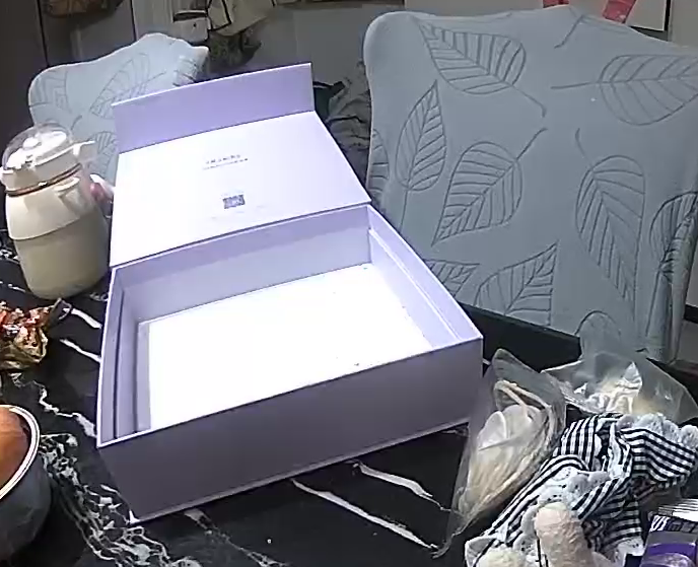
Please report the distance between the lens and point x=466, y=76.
70.0cm
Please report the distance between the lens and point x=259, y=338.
46.4cm
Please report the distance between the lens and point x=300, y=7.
238.7cm
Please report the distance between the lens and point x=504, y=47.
68.9cm
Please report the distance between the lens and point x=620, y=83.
60.8cm
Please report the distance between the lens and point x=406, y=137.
74.1cm
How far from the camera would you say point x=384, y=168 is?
76.1cm
